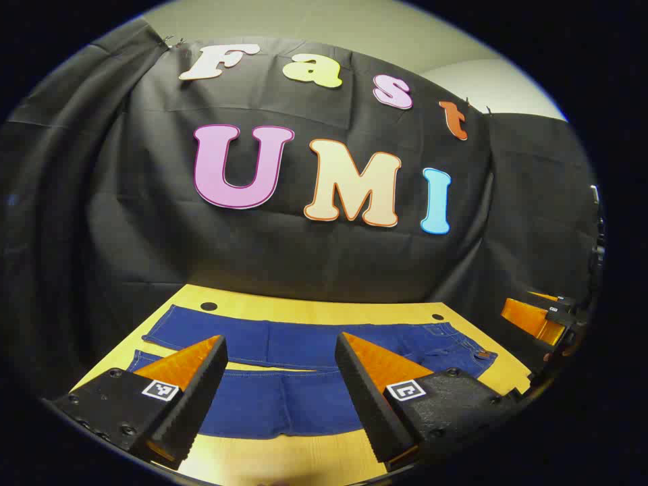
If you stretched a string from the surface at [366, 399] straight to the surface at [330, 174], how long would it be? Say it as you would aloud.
sixty-four centimetres
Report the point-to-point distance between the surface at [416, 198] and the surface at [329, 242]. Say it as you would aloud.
thirty-seven centimetres
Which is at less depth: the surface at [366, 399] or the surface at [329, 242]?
the surface at [366, 399]
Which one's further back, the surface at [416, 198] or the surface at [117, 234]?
the surface at [416, 198]
